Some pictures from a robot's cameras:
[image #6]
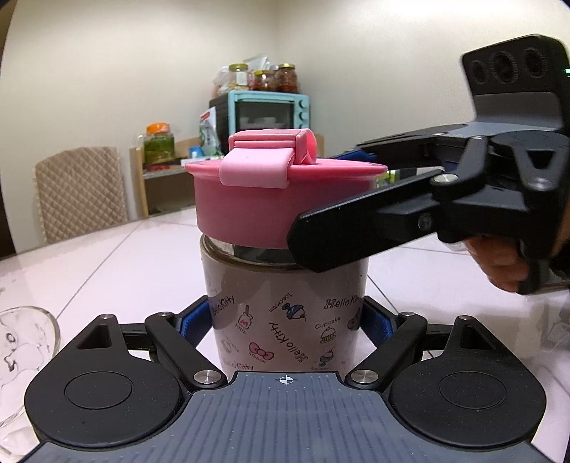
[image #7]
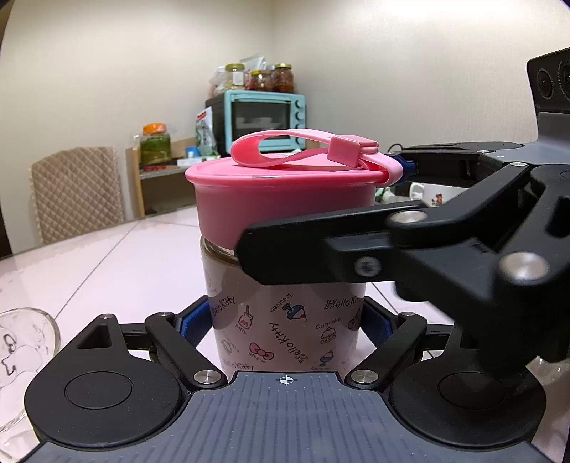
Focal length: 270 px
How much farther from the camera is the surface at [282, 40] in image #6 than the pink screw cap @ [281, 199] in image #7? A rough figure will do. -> 116 cm.
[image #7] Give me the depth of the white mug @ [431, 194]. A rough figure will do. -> Approx. 42 cm.
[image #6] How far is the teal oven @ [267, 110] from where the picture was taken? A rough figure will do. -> Approx. 116 cm.
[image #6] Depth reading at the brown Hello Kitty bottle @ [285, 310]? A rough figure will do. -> Approx. 9 cm.
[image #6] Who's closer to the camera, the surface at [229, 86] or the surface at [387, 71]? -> The surface at [387, 71].
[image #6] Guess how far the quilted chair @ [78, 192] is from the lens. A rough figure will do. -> Approx. 84 cm.
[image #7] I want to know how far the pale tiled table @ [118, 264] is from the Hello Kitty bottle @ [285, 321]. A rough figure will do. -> Approx. 32 cm.
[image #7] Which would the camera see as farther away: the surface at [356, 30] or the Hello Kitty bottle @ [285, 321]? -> The surface at [356, 30].
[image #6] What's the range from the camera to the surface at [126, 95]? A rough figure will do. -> Approx. 94 cm.
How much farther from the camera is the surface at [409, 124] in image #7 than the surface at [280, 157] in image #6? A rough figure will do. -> 78 cm.
